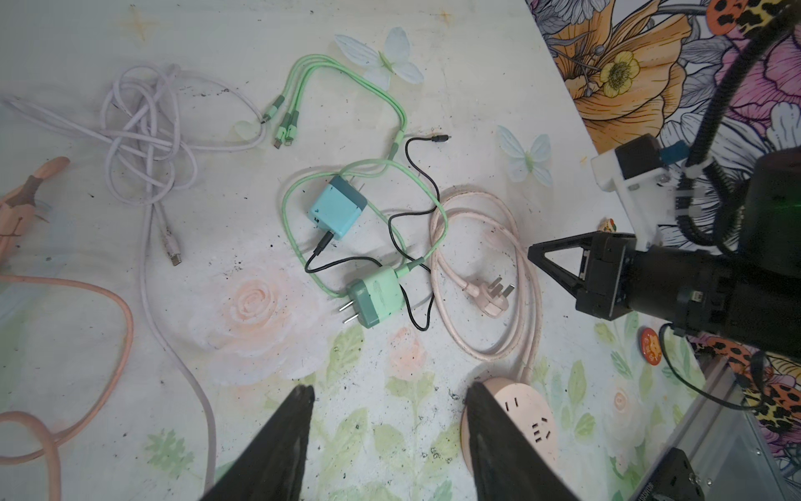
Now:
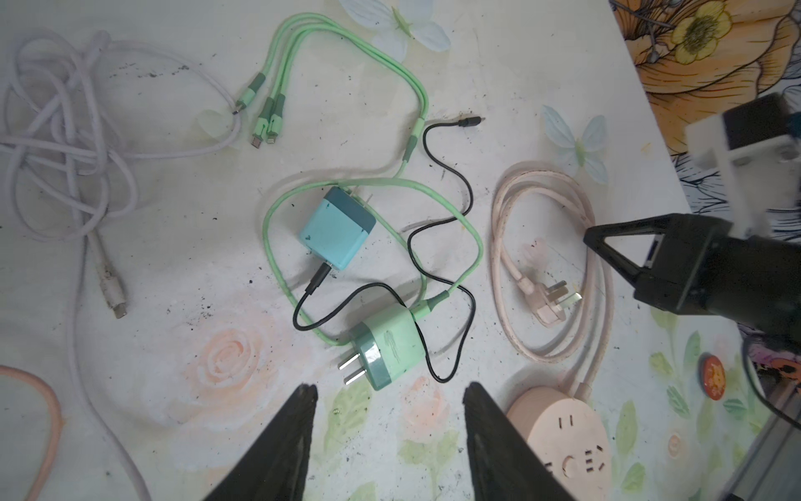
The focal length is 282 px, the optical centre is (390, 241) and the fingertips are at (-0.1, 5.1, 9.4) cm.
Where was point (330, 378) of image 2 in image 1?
[332, 323]
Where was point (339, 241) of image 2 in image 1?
[339, 214]
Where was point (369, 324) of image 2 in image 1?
[362, 277]
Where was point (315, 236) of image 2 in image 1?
[321, 209]
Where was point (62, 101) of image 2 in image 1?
[150, 108]
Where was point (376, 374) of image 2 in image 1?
[367, 314]
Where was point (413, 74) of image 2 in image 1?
[395, 100]
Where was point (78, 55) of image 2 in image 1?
[164, 78]
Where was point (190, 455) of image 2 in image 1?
[224, 373]
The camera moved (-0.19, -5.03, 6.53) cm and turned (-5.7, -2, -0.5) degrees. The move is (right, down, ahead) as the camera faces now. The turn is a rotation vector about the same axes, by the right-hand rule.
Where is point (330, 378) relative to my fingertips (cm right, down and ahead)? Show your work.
Match in image 1: (332, 323)
Lens distortion: small
Corrected for the turn = (332, 323) rotated by (5.7, 2, 0.5) degrees = (343, 292)
Shift in y = 292 - 378 = -86 px
Pixels from centre = 292 - 241 = 51 px
Depth = (focal length × move down - pixels from centre × move ahead) / shift = (282 × (-5.03) - 51 × 6.53) / (-86) = (-1418.46 - 333.03) / (-86) = -1751.49 / (-86) = 20.4 cm
Right of the camera ≈ -4.3 cm
Down from the camera ≈ 9.3 cm
Offset = (right, down, depth) - fingertips = (-4.3, 9.3, 20.4) - (-0.1, 5.1, 9.4) = (-4.2, 4.2, 11.0) cm
If I closed now, would that point be between the fingertips? no
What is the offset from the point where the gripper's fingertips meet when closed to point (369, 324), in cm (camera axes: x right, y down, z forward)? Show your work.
Match in image 1: (362, 277)
Lens distortion: small
Corrected for the turn = (362, 277) rotated by (5.7, 2, 0.5) degrees = (372, 248)
Shift in y = 248 - 324 = -76 px
Pixels from centre = 248 - 241 = 7 px
Depth = (focal length × move down - pixels from centre × move ahead) / shift = (282 × (-5.03) - 7 × 6.53) / (-76) = (-1418.46 - 45.71) / (-76) = -1464.17 / (-76) = 19.3 cm
Right of the camera ≈ -1.4 cm
Down from the camera ≈ 5.4 cm
Offset = (right, down, depth) - fingertips = (-1.4, 5.4, 19.3) - (-0.1, 5.1, 9.4) = (-1.3, 0.3, 9.9) cm
If I closed now, would that point be between the fingertips? no
